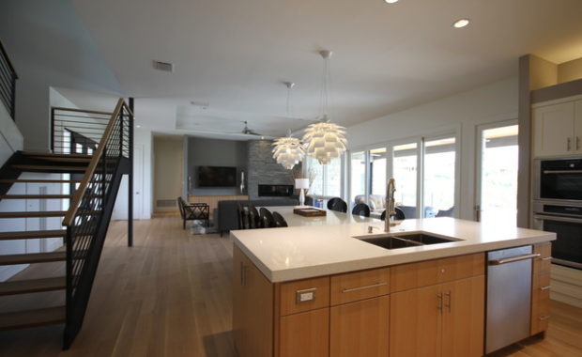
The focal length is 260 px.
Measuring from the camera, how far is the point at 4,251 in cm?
325

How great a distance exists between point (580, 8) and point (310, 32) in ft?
7.45

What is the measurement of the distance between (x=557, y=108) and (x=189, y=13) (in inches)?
154

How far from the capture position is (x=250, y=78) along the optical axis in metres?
3.84

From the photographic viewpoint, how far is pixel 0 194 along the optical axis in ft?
9.57

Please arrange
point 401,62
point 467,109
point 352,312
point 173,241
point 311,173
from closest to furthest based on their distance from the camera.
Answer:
point 352,312, point 401,62, point 467,109, point 173,241, point 311,173

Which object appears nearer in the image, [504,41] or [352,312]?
[352,312]

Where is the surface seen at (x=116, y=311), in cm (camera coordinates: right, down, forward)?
(-176, 134, 267)

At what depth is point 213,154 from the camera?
1000 centimetres

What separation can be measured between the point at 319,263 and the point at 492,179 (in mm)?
3914

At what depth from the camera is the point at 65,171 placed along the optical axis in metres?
3.48

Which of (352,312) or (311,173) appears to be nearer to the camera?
(352,312)

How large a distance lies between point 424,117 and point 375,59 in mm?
2382

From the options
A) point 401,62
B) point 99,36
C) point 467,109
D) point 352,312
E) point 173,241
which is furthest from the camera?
point 173,241

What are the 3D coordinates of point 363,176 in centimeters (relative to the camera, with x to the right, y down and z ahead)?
(183, -6, 668)

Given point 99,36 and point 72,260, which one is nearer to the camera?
point 72,260

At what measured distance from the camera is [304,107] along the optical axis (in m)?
5.36

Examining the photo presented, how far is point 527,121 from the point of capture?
122 inches

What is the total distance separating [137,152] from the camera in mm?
8273

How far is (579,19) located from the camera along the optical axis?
2375 mm

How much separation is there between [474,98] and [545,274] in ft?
9.62

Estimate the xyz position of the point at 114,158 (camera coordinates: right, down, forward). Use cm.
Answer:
(-234, -27, 352)

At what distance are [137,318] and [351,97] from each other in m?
4.28
